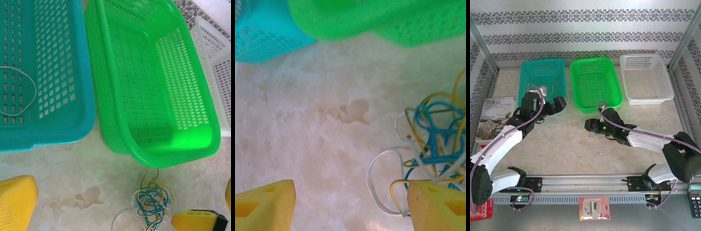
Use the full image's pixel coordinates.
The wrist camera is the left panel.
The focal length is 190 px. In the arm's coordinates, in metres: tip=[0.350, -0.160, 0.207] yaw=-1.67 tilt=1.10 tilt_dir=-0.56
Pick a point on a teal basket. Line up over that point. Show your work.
Teal basket: at (82, 72)
Spot straight below the gripper: (26, 200)
Gap right in the image ~ 0.000 m
Gap up in the image ~ 0.124 m
Image right, in the arm's axes = (cos(yaw), sin(yaw)) = (cos(-1.67), sin(-1.67)) = (-0.099, -0.995)
Image up, in the arm's axes = (-sin(yaw), cos(yaw)) = (0.995, -0.099)
Move = gap right * image right + gap up * image up = 0.000 * (-0.099, -0.995) + 0.124 * (0.995, -0.099) = (0.123, -0.012) m
Goal = tip + move = (0.350, -0.160) + (0.123, -0.012) = (0.473, -0.172) m
Length of the move = sqrt(0.123**2 + (-0.012)**2) = 0.124 m
Lined up to begin with (within 0.02 m)? 0.124 >= 0.02, so no
